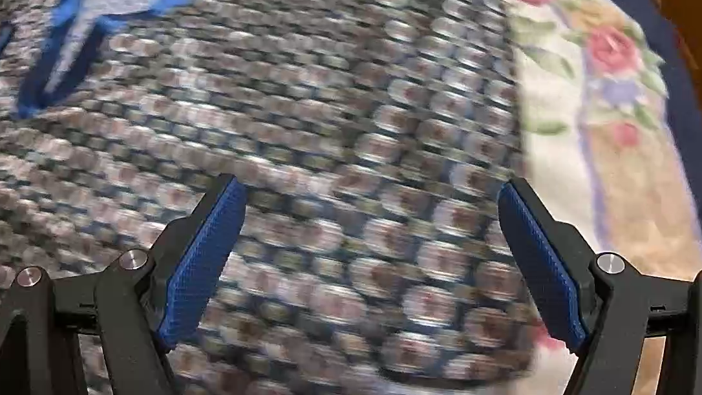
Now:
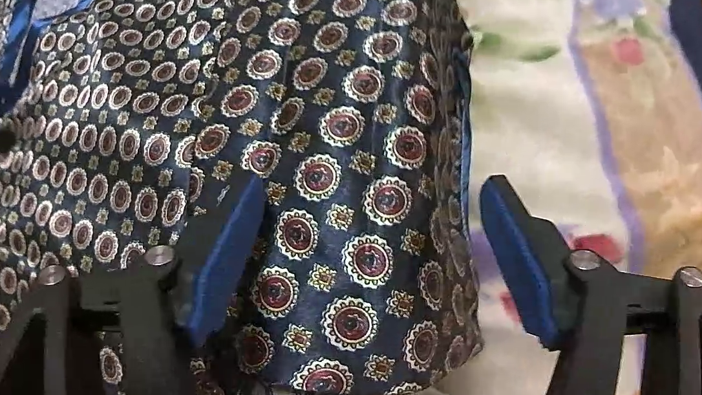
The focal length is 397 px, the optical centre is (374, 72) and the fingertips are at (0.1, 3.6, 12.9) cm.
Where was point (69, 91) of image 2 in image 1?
[159, 101]
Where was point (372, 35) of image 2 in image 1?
[485, 109]
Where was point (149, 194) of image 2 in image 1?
[282, 221]
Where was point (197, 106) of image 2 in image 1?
[330, 146]
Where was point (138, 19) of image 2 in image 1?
[236, 45]
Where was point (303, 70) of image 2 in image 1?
[432, 130]
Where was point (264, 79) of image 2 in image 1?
[399, 133]
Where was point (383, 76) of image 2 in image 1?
[493, 142]
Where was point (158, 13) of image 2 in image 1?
[259, 44]
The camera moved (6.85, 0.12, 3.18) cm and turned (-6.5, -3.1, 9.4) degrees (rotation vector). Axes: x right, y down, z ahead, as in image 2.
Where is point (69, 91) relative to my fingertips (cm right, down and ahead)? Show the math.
Match in image 1: (159, 101)
Lens distortion: too large to triangulate
Depth ≈ 18.4 cm
Right of the camera ≈ -18.1 cm
Down from the camera ≈ 1.1 cm
From the fingertips = (right, down, depth) - fingertips = (-18.1, 1.1, 18.4) - (0.1, 3.6, 12.9) = (-18.2, -2.5, 5.5) cm
Between the fingers? no
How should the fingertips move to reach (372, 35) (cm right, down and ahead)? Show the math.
Match in image 1: (485, 109)
Lens distortion: small
Corrected for the turn = (485, 109) rotated by (6.5, 3.1, -9.4) degrees = (509, 44)
Shift in x = 509 - 372 = 137 px
Pixels from centre = 509 - 374 = 135 px
Depth = (focal length × move right - pixels from centre × move ahead) / shift = (397 × 6.85 - 135 × 3.18) / 137 = (2719.45 - 429.3) / 137 = 2290.15 / 137 = 16.7 cm
Right of the camera = (x - centre x) × depth / focal length = (372 - 374) × 16.7 / 397 = -0.1 cm
Down from the camera = (y - centre y) × depth / focal length = (35 - 72) × 16.7 / 397 = -1.6 cm
From the fingertips = (right, down, depth) - fingertips = (-0.1, -1.6, 16.7) - (0.1, 3.6, 12.9) = (-0.2, -5.2, 3.8) cm
Between the fingers? no
